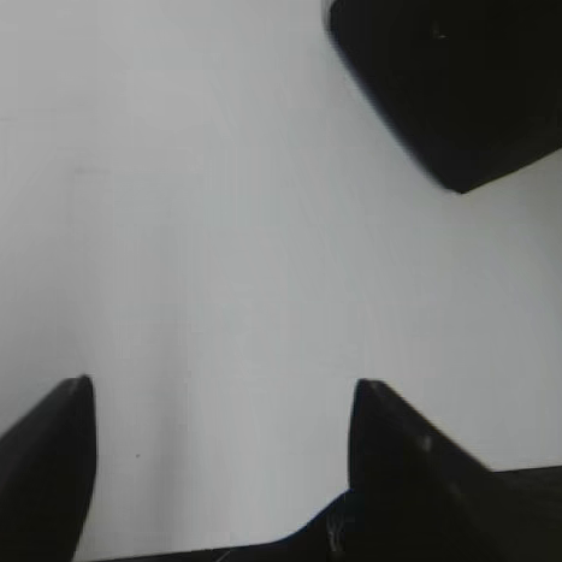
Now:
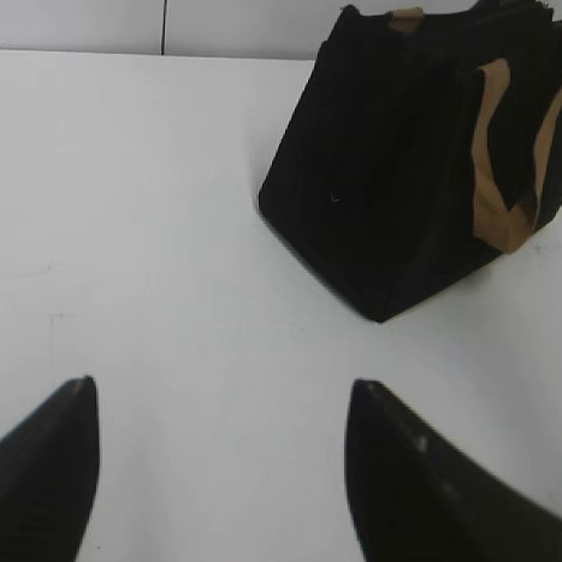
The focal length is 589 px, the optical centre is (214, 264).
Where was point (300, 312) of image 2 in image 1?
[365, 176]
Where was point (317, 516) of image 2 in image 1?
hidden
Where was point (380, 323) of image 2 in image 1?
[461, 193]
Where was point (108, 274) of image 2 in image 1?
[134, 116]
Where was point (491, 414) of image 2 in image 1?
out of view
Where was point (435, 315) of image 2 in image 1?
[530, 185]
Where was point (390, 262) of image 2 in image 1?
[495, 131]
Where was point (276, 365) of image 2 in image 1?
[330, 245]
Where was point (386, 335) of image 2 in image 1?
[467, 210]
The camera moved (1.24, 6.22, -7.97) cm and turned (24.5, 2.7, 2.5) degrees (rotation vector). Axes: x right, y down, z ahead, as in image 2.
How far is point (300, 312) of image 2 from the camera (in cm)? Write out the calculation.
Same point in image 1: (365, 176)
Lens distortion: small
With the camera's turn undone = (365, 176) rotated by (-24.5, -2.7, -2.5) degrees = (341, 426)
Parallax in y = 426 - 312 = 114 px
Pixels from centre = 426 - 264 = 162 px
Depth = (focal length × move down - pixels from centre × move ahead) / parallax = (589 × 6.22 - 162 × (-7.97)) / 114 = (3663.58 - (-1291.14)) / 114 = 4954.72 / 114 = 43.5 cm
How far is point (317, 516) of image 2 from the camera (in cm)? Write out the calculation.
Same point in image 1: hidden, so can't triangulate
Depth ≈ 33.3 cm
